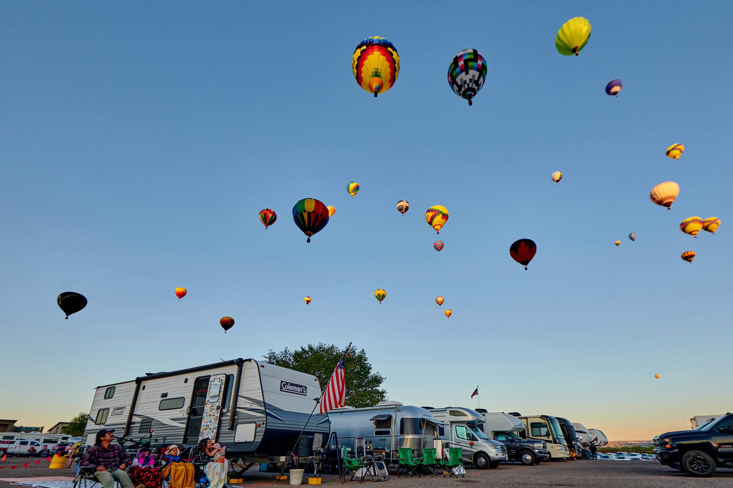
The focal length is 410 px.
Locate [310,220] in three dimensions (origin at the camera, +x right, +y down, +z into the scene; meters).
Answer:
(-2.35, -0.99, 17.10)

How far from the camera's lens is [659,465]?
55.1ft

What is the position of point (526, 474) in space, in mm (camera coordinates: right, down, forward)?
(5358, 7747, 13569)

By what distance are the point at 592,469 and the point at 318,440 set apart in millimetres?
10789

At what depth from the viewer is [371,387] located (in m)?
45.5

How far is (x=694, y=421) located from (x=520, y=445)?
18.2 meters

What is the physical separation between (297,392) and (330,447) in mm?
2850

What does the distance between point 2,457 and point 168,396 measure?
2194 centimetres

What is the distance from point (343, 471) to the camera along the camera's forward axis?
12027mm

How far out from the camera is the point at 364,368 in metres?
46.0

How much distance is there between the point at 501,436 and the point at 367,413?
10608 millimetres

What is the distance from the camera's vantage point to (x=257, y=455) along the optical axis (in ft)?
33.8

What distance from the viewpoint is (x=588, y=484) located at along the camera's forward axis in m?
9.98

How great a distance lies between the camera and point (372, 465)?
482 inches

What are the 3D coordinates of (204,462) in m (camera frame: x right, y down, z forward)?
(-4.13, 5.59, 10.37)

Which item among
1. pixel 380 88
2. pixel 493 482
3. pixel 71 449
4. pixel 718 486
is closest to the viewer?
pixel 718 486

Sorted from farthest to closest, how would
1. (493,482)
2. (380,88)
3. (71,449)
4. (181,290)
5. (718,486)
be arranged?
(181,290) > (71,449) > (380,88) > (493,482) > (718,486)

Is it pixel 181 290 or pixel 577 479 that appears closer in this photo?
pixel 577 479

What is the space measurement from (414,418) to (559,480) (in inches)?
208

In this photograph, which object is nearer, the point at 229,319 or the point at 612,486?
the point at 612,486

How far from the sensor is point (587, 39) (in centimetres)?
1491

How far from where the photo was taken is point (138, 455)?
1020 centimetres

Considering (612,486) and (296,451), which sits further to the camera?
(296,451)
